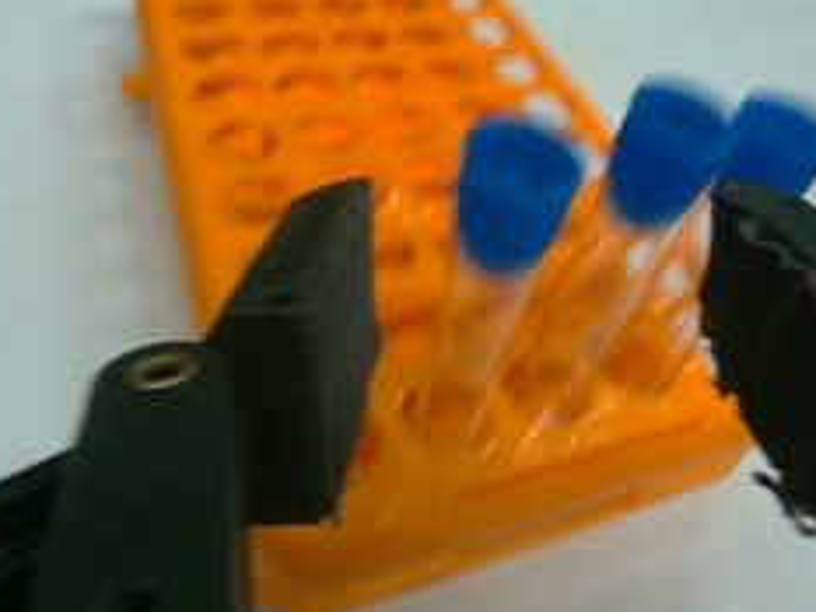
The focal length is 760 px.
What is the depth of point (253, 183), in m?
0.189
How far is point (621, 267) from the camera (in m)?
0.127
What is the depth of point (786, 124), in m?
0.122
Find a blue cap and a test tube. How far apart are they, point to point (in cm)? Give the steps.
Blue cap: pixel (520, 169), depth ≈ 9.9 cm
Test tube: pixel (670, 134), depth ≈ 10.7 cm
Difference across the image ≈ 2.2 cm
Depth difference = 10.7 - 9.9 = 0.8 cm
Distance = sqrt(difference across the image^2 + depth difference^2) = sqrt(2.2^2 + 0.8^2) = 2.3 cm
